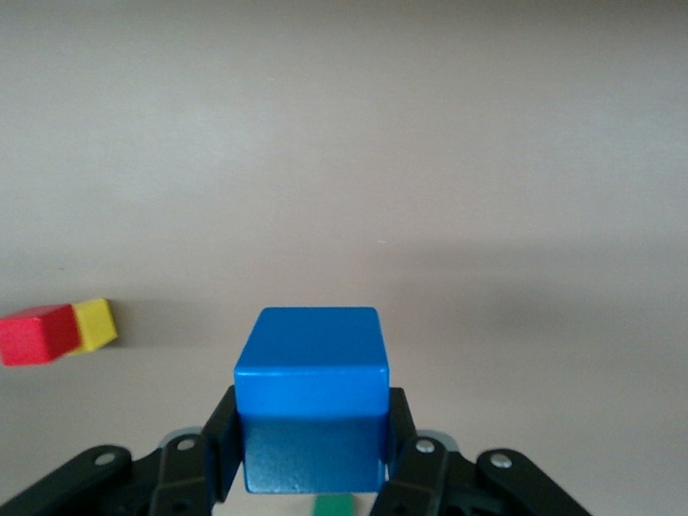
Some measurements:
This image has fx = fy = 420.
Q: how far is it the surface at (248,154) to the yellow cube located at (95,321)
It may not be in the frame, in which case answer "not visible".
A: 260 mm.
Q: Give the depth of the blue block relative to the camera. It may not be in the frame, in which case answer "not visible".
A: 132 mm.
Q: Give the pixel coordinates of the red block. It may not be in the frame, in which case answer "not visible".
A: (38,334)
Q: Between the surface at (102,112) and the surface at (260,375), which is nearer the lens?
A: The surface at (260,375).
